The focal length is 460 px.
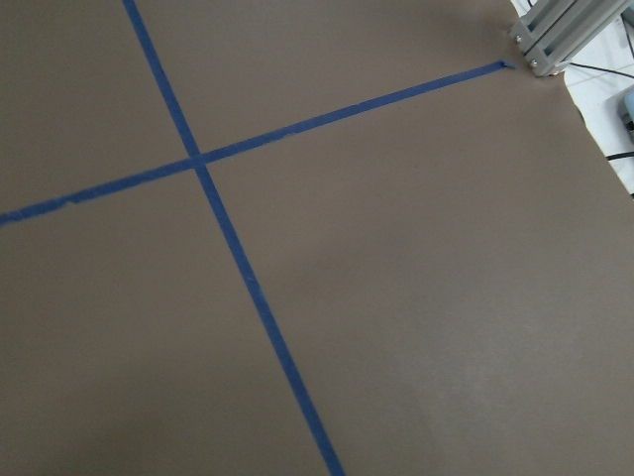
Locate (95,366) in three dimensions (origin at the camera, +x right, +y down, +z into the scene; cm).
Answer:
(-15.5, 9.0, 31.8)

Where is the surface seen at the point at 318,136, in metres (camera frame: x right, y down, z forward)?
(0.000, -0.091, 0.416)

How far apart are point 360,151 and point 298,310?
15.8 cm

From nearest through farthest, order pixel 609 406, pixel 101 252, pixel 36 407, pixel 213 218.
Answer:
pixel 36 407, pixel 101 252, pixel 213 218, pixel 609 406

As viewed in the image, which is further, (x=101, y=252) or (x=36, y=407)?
(x=101, y=252)

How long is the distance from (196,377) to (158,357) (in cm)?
3.1

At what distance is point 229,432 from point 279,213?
0.172 m

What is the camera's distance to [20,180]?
34.6 centimetres

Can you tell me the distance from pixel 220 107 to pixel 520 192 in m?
0.295

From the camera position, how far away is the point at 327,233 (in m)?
0.388

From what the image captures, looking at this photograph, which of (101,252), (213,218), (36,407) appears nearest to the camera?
(36,407)

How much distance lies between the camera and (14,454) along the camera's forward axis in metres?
0.292

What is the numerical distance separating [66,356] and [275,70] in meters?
0.295

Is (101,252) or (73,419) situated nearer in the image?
(73,419)

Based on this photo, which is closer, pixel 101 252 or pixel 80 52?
pixel 101 252

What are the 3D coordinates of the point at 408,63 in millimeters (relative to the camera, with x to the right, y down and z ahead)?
(92, -175, 466)

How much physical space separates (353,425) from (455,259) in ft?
0.549

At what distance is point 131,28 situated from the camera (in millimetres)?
409

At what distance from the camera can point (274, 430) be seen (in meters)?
0.331

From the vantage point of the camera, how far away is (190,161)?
1.252 ft

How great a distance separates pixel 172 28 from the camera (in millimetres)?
418

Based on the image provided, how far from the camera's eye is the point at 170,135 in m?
0.385

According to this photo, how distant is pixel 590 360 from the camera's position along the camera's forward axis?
15.98 inches
